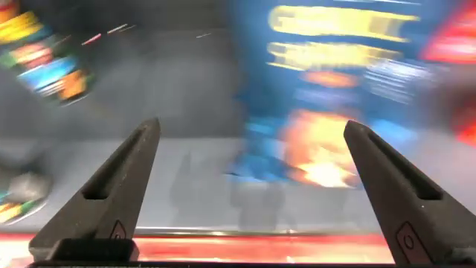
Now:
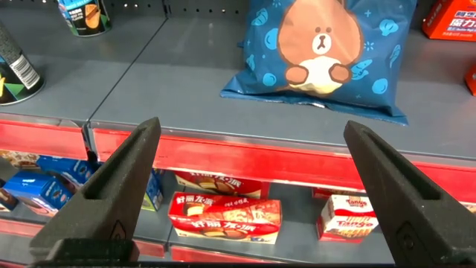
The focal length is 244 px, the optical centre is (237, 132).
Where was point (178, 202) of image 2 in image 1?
hidden
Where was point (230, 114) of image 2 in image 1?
[241, 204]
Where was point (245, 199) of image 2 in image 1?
hidden
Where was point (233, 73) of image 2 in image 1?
[235, 146]
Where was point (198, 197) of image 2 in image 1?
hidden
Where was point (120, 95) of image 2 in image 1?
hidden
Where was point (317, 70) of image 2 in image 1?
[318, 161]
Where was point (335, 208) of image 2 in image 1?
hidden
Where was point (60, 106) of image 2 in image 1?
hidden
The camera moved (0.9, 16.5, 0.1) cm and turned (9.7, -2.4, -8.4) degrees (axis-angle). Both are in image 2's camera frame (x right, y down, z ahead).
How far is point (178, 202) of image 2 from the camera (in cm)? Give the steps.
In image 1: hidden, so can't triangulate
Depth by eye ≈ 55.8 cm
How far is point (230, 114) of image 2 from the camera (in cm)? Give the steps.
In image 1: (241, 204)
Lens distortion: small
Without the rotation = (241, 204) rotated by (-9.7, 2.4, 8.4) degrees = (237, 252)
Parallax in y = 252 - 114 = 138 px
Pixels from centre = 252 - 132 = 120 px
Depth = (focal length × move down - pixels from centre × move ahead) / parallax = (244 × 16.5 - 120 × 0.1) / 138 = (4026 - 12) / 138 = 4014 / 138 = 29.1 cm
